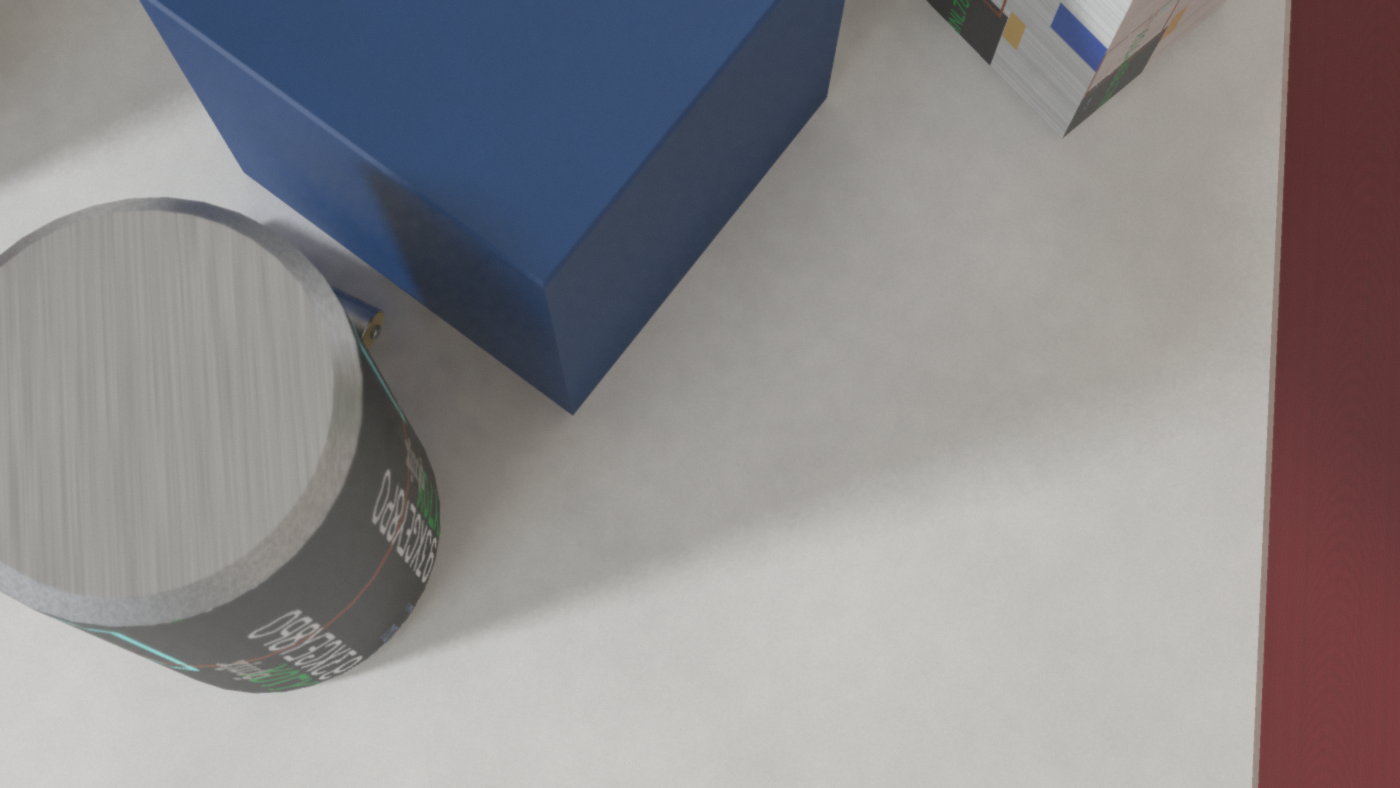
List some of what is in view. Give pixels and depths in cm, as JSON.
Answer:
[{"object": "can", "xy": [203, 450], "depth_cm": 29.1}]

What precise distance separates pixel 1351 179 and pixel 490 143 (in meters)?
0.708

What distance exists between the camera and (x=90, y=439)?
0.292 meters

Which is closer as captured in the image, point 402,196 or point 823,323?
point 402,196

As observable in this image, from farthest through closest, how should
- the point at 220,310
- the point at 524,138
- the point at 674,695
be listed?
the point at 674,695 > the point at 524,138 > the point at 220,310

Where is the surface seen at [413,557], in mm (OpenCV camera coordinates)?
(-59, 34, 369)

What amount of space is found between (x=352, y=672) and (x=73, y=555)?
11.3cm

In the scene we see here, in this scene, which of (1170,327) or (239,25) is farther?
(1170,327)

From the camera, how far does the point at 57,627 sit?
39.3cm

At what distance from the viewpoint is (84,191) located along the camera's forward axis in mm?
421

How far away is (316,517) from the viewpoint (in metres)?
0.292

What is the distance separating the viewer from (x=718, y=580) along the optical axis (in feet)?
1.305

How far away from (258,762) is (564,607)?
74 millimetres

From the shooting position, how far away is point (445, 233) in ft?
1.101

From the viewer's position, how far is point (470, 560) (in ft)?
1.307

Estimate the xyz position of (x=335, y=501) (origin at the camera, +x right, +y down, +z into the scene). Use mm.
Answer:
(-60, 18, 295)

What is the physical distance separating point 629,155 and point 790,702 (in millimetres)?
132

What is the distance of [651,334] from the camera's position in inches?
16.25
